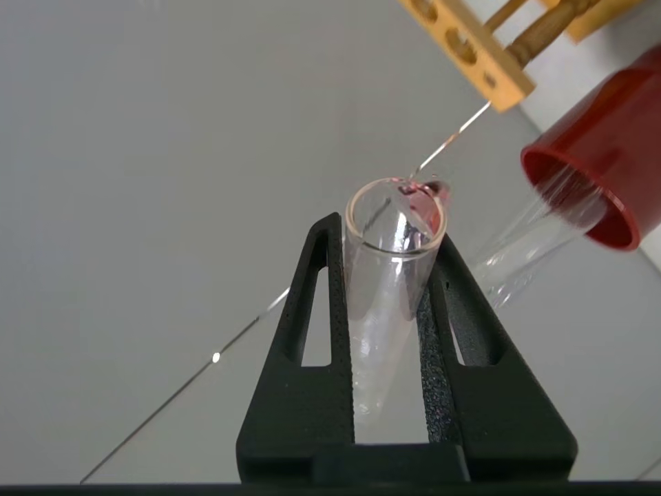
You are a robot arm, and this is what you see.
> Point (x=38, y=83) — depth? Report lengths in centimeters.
Estimated at 43.6 centimeters.
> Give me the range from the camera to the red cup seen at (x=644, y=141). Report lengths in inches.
About 8.3 inches.
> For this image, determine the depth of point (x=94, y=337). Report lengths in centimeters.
47.4 centimeters.
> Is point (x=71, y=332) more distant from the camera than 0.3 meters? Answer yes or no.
Yes
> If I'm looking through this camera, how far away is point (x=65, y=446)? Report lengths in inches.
Somewhere near 19.5 inches.
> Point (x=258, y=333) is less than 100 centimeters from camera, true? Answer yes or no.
Yes
